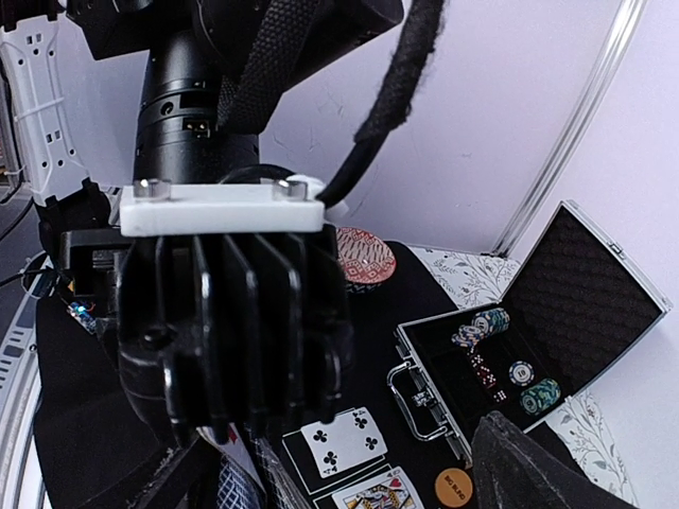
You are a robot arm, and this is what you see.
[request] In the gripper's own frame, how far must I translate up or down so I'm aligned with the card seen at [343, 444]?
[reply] 247 mm down
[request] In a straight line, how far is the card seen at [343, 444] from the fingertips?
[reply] 297 mm
